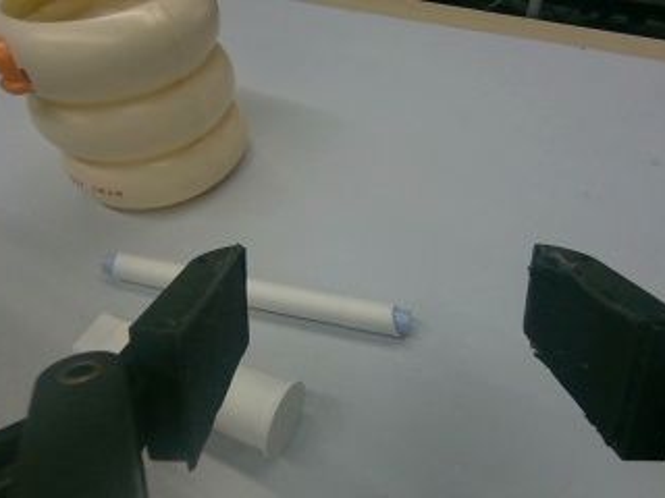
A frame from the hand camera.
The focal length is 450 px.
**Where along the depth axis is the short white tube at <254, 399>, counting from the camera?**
14.8 centimeters.

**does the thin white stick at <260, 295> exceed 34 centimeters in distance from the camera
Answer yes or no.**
No.

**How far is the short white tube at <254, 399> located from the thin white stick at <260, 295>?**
5.7 centimeters.

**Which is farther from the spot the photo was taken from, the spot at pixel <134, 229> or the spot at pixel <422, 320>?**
The spot at pixel <134, 229>.

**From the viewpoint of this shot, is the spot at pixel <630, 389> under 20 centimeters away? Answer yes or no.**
Yes.

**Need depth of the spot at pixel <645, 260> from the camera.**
20.2 centimeters.

